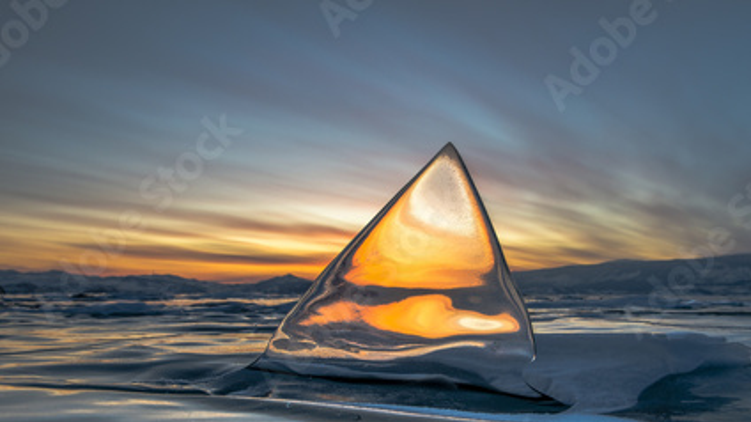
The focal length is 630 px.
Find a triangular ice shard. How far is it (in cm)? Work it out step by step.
Location: (413, 296)
Endpoints: (257, 367), (502, 254)
Size in the image = √((502 − 257)² + (367 − 254)²) = 270 px
Actual size ≈ 50.0 cm
Depth = focal length × actual size ÷ size in the image = 630 × 50.0 ÷ 270 = 116.7 cm
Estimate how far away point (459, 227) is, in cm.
116.1
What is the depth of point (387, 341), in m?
1.190
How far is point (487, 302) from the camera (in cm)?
115.2
